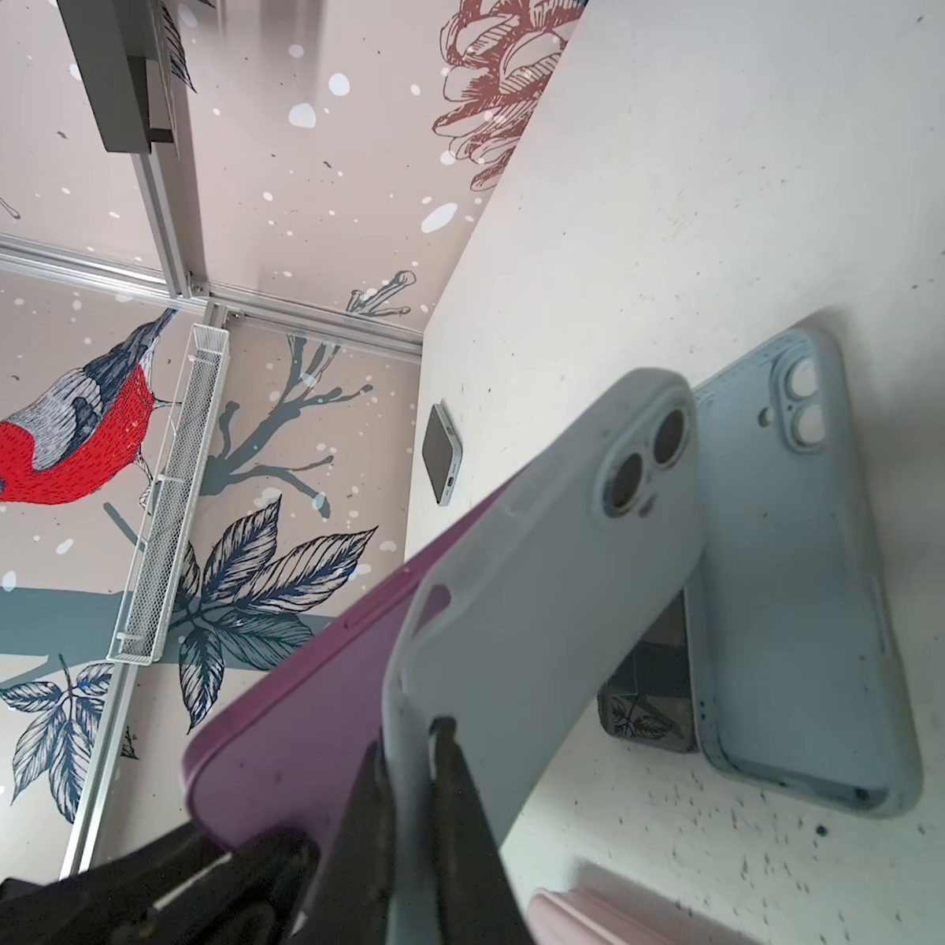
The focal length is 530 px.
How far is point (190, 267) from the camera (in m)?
0.830
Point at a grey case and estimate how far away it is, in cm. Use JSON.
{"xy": [544, 588], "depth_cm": 12.0}
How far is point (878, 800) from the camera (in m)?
0.153
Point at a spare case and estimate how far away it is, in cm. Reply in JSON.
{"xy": [808, 572], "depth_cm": 18.4}
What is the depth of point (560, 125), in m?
0.472
